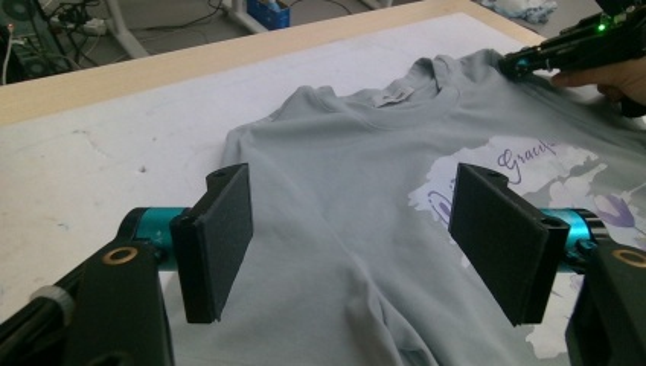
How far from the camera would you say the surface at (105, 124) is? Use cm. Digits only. 27
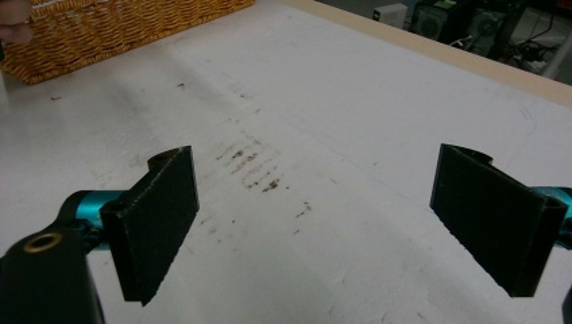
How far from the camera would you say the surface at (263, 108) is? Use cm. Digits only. 30
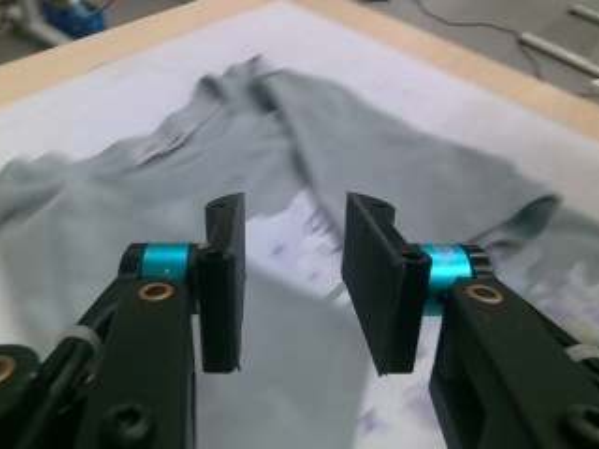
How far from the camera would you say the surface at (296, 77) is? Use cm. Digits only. 32
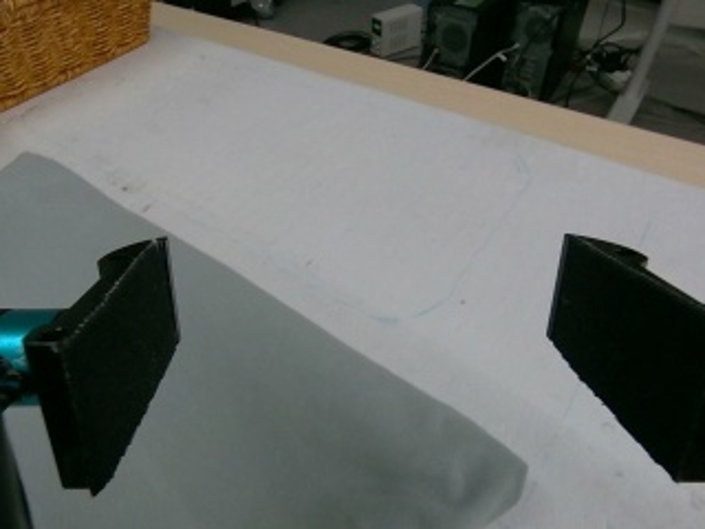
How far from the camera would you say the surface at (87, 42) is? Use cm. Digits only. 44
